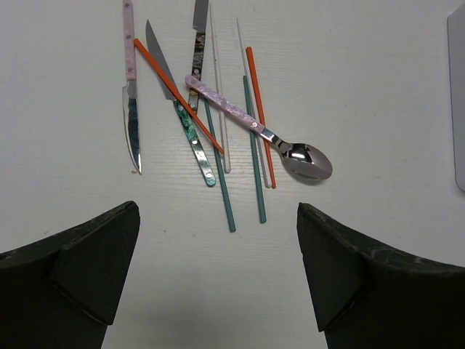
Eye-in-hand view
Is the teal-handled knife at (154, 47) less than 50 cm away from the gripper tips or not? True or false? true
